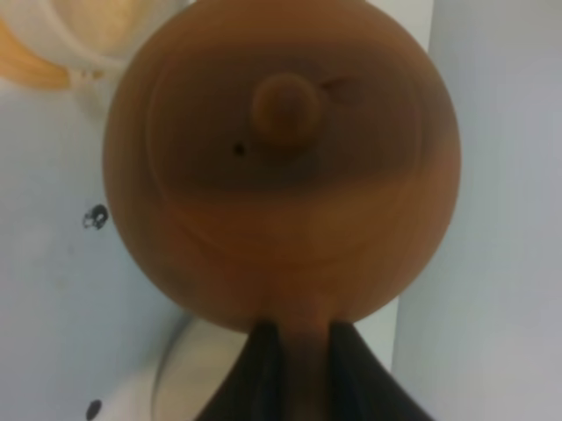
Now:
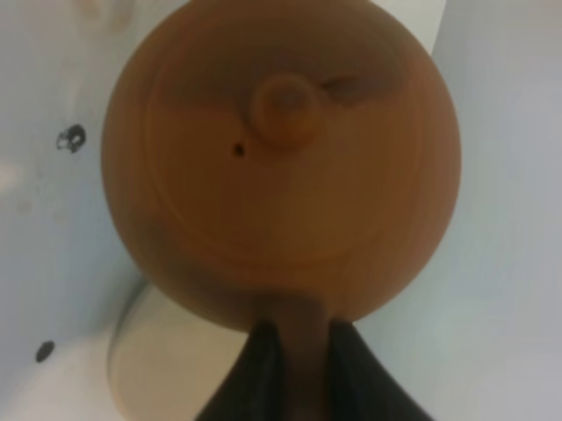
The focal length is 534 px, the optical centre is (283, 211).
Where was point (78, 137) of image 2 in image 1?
[101, 215]
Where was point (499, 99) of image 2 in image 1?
[496, 119]
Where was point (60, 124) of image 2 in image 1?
[83, 207]
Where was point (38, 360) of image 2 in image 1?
[88, 418]
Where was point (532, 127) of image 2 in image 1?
[533, 141]
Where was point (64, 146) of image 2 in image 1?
[90, 224]
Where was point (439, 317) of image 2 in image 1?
[476, 338]
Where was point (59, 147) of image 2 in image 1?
[85, 226]
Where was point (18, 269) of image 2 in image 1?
[62, 337]
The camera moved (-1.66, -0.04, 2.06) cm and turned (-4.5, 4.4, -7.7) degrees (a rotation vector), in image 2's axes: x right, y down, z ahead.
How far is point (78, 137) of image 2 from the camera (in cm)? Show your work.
Match in image 1: (101, 215)
Lens distortion: small
With the camera's turn undone = (101, 215) rotated by (4.5, -4.4, 7.7) degrees = (57, 144)
Parallax in x = 57 - 78 = -21 px
Pixels from centre = 57 - 283 = -226 px
Depth = (focal length * move right - pixels from centre * move ahead) / parallax = (534 * (-1.66) - (-226) * 2.06) / (-21) = (-886.44 - (-465.56)) / (-21) = -420.88 / (-21) = 20.0 cm
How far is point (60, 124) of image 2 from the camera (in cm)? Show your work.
Match in image 1: (83, 207)
Lens distortion: small
With the camera's turn undone = (83, 207) rotated by (4.5, -4.4, 7.7) degrees = (39, 134)
Parallax in x = 39 - 60 = -21 px
Pixels from centre = 39 - 283 = -244 px
Depth = (focal length * move right - pixels from centre * move ahead) / parallax = (534 * (-1.66) - (-244) * 2.06) / (-21) = (-886.44 - (-502.64)) / (-21) = -383.8 / (-21) = 18.3 cm
